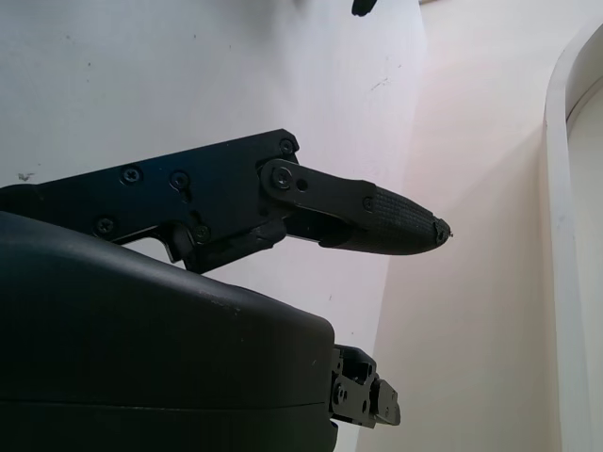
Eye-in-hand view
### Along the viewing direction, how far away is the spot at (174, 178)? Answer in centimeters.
7.9 centimeters

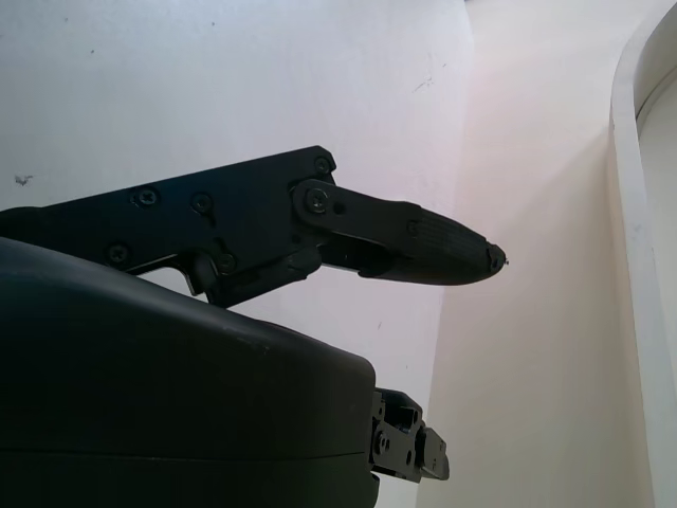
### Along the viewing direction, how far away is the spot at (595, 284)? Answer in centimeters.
48.0 centimeters

